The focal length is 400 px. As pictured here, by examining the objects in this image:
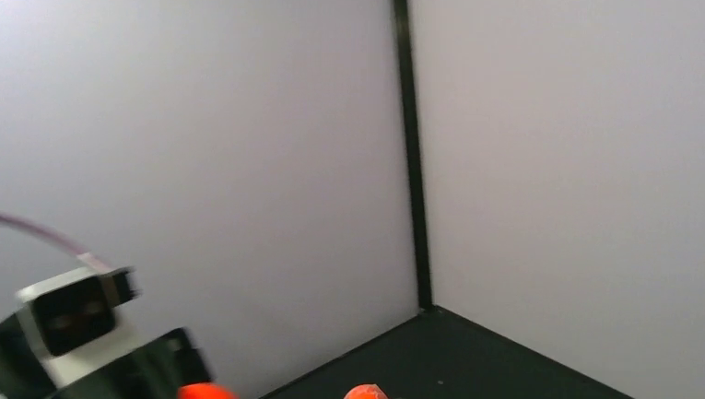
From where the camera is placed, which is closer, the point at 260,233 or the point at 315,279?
the point at 260,233

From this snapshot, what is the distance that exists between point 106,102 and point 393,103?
0.554 m

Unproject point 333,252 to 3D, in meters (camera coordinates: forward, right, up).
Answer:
(0.864, -0.042, -0.116)

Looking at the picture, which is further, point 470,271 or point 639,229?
point 470,271

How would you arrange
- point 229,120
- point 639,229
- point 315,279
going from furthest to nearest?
1. point 315,279
2. point 229,120
3. point 639,229

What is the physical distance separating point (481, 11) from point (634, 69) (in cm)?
27.6

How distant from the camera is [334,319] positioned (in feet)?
2.929

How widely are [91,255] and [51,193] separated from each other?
0.110m

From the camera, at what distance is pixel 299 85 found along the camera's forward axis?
0.765m

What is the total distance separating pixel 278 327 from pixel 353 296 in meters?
0.185

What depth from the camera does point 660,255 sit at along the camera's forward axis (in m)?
0.582

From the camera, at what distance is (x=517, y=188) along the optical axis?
2.454 ft

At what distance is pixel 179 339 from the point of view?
0.270 metres

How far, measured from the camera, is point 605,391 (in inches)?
26.25

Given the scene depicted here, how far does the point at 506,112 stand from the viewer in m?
0.723

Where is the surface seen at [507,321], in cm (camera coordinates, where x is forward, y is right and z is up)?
(85.0, 33.2, -26.1)

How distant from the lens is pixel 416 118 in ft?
2.979

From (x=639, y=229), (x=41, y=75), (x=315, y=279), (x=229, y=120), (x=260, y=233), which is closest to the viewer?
(x=41, y=75)

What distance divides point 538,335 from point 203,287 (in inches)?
25.98

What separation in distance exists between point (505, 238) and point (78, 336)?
73.5 centimetres

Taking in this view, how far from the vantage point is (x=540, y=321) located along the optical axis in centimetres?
78.4

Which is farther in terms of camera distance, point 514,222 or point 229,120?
point 514,222

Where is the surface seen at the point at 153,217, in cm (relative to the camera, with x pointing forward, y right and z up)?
(65.7, -32.8, -3.1)
